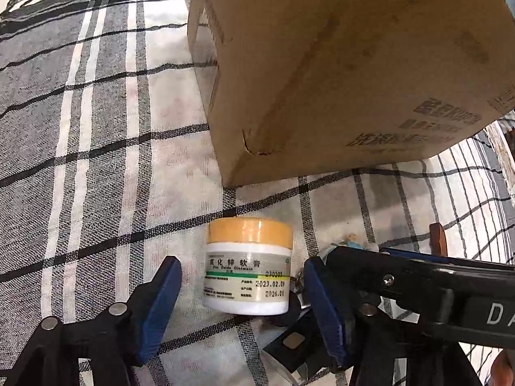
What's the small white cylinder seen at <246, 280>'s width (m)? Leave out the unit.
0.04
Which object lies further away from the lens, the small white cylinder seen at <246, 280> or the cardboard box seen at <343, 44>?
small white cylinder
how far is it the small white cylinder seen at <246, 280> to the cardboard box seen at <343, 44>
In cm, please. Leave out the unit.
8
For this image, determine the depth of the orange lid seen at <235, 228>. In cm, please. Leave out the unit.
10
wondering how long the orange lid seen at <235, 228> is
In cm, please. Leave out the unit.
4
